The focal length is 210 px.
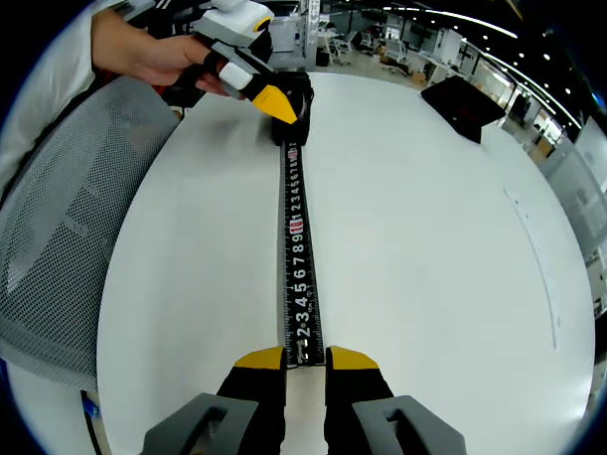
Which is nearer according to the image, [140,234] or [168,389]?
[168,389]

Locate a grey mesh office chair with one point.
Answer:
[55,247]

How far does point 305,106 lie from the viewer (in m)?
0.208

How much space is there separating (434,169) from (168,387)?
372mm

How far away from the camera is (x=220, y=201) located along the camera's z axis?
0.635ft

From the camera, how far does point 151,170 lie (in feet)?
0.741

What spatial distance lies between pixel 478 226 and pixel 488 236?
0.020 metres

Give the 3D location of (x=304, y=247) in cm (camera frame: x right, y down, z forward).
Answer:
(0.1, 1.5, 15.6)

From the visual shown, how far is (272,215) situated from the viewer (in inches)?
7.30

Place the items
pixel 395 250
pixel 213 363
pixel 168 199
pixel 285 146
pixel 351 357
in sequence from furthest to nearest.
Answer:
pixel 285 146
pixel 168 199
pixel 395 250
pixel 213 363
pixel 351 357

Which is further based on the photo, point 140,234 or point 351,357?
point 140,234

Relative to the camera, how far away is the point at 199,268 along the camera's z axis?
15.5cm

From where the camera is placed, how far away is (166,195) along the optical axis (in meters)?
0.199

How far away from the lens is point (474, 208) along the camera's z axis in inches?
8.14

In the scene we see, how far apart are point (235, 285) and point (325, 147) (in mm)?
187

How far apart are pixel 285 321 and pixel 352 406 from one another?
80 mm

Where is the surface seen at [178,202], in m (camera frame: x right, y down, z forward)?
(-0.132, -0.029, 0.193)

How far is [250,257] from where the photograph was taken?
6.39 inches
